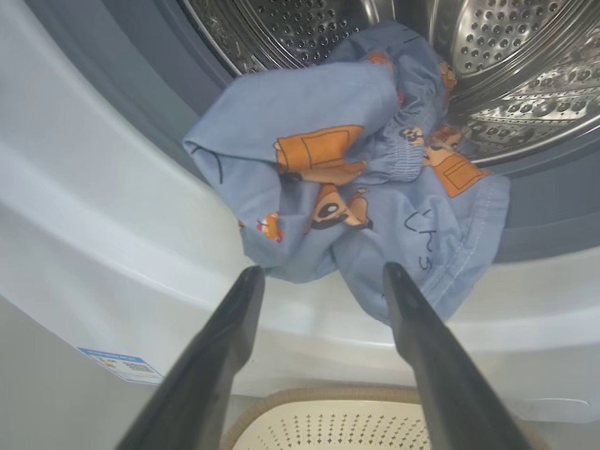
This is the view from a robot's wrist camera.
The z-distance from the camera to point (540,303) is 7.0 inches.
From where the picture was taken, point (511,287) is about 6.8 inches away.
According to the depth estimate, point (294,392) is 11.0 inches from the camera.
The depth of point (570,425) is 13.0 inches.
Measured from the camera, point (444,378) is 2.4 inches away.
